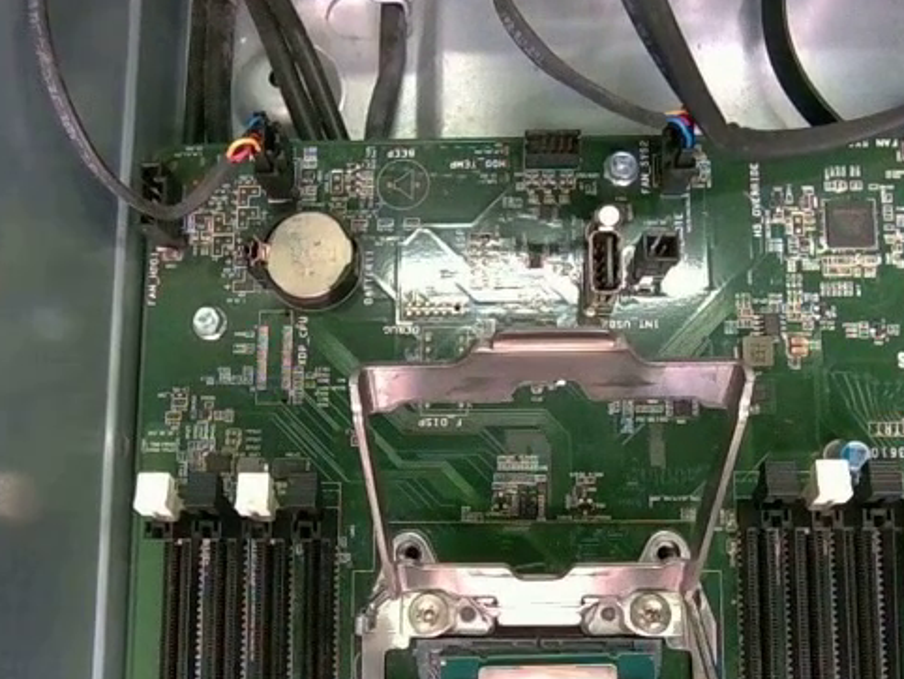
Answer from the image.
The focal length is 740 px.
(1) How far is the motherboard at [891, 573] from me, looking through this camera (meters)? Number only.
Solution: 0.155
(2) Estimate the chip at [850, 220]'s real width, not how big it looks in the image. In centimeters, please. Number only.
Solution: 1.2
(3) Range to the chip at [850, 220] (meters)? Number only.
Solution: 0.168
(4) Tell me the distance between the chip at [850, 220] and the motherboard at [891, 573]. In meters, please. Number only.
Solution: 0.079
